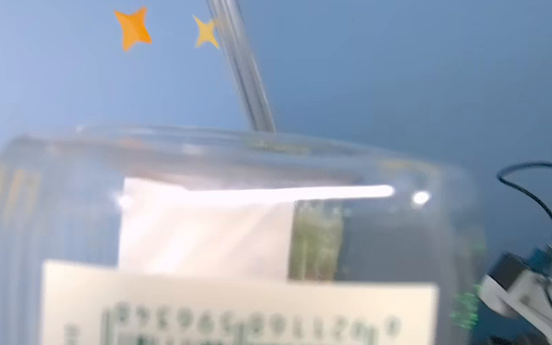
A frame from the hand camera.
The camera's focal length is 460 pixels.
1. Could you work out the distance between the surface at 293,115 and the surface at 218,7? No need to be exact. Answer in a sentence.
In the real scene, the surface at 293,115 and the surface at 218,7 are separated by 21cm, point to point.
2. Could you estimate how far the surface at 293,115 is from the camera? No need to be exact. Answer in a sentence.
The surface at 293,115 has a depth from the camera of 80cm.
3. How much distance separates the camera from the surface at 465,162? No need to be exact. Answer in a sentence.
The picture puts the surface at 465,162 at a depth of 69cm.
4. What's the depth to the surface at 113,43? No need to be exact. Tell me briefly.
The depth of the surface at 113,43 is 66cm.
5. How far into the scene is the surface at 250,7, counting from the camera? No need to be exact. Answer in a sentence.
In this image, the depth of the surface at 250,7 is roughly 77cm.
